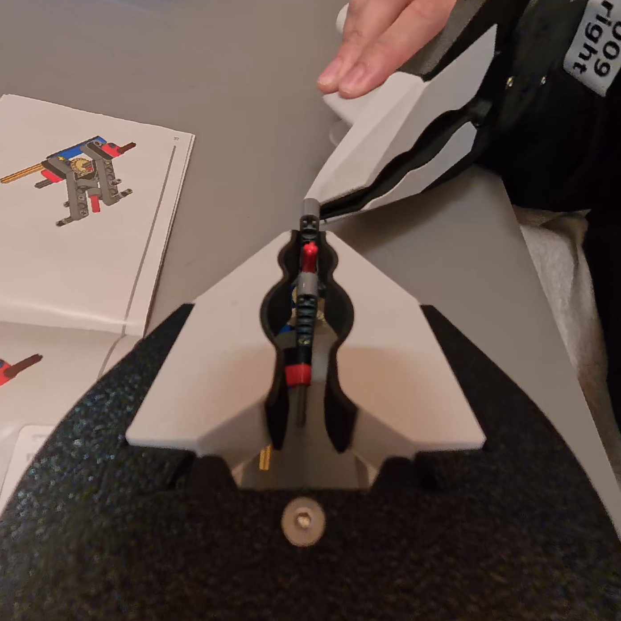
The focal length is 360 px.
(1) Along the viewing direction, how far away is the lego assembly near (305, 314) (millimeters)? Format: JSON
Solution: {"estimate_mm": 129}
(2) Is the spot at (406, 593) at a shallower depth than the table near (202, 41)? Format: JSON
Solution: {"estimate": true}
(3) I want the one farther from the camera, the spot at (482, 325) or the spot at (531, 440). Format: JSON
Solution: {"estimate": "spot at (482, 325)"}
(4) In three-dimensional space, how far apart are the table near (202, 41) and the spot at (482, 325) (millimeters)? Format: JSON
Solution: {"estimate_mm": 292}
(5) Need to know how much deeper the spot at (319, 316) is than the spot at (277, 255). In millimeters, please. Format: JSON
Solution: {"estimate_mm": 75}
